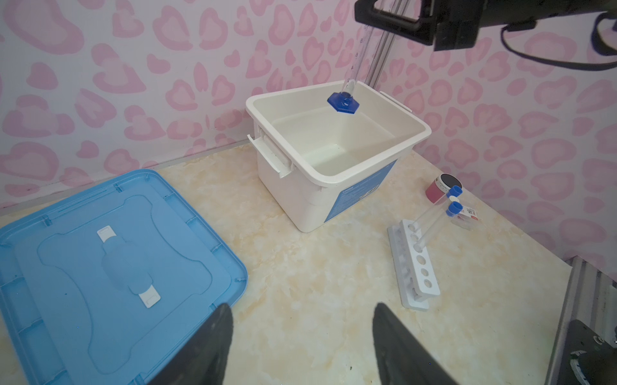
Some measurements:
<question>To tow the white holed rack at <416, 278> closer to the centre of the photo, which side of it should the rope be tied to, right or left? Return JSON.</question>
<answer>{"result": "left"}</answer>
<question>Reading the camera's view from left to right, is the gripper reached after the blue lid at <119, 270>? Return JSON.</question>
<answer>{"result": "yes"}</answer>
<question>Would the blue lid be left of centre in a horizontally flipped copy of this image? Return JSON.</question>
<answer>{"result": "no"}</answer>
